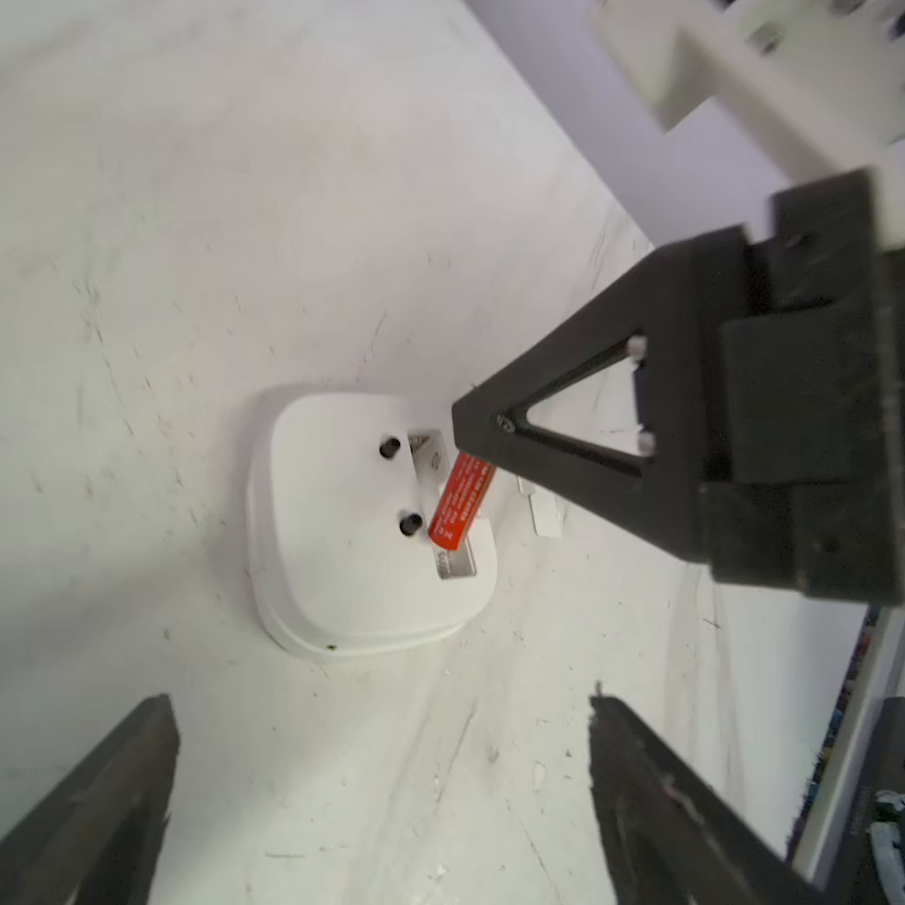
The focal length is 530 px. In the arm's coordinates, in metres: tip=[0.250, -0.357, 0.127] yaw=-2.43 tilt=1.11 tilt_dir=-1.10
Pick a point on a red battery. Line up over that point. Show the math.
Red battery: at (470, 478)
Spot straight below the gripper: (251, 764)
Offset right in the image ≈ 0.048 m
Offset up in the image ≈ 0.077 m
Image right, in the arm's axes = (cos(yaw), sin(yaw)) = (cos(-2.43), sin(-2.43)) = (-0.757, -0.653)
Image up, in the arm's axes = (-sin(yaw), cos(yaw)) = (0.653, -0.757)
Move = offset right × image right + offset up × image up = 0.048 × (-0.757, -0.653) + 0.077 × (0.653, -0.757) = (0.014, -0.090) m
Goal = tip + move = (0.250, -0.357) + (0.014, -0.090) = (0.264, -0.447) m
Length of the move = √(0.014² + (-0.090)²) = 0.091 m
Already lined up (within 0.02 m)? 0.091 ≥ 0.02, so no
